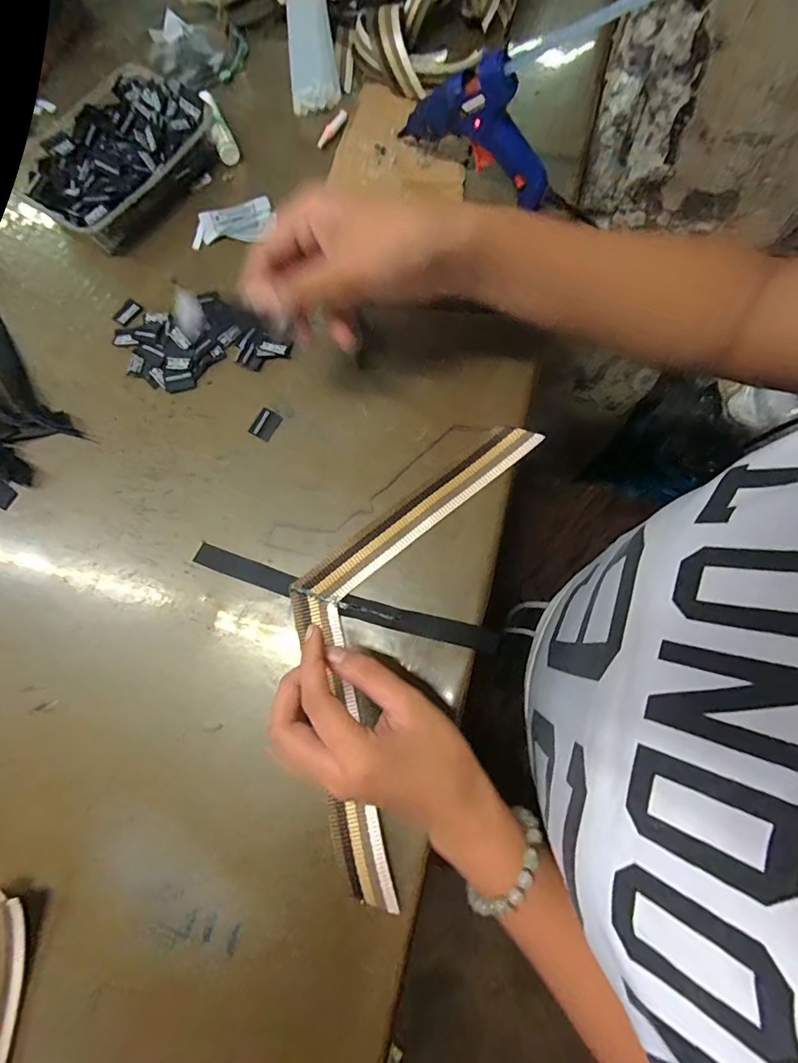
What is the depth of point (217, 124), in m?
0.447
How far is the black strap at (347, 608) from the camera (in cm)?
34.1
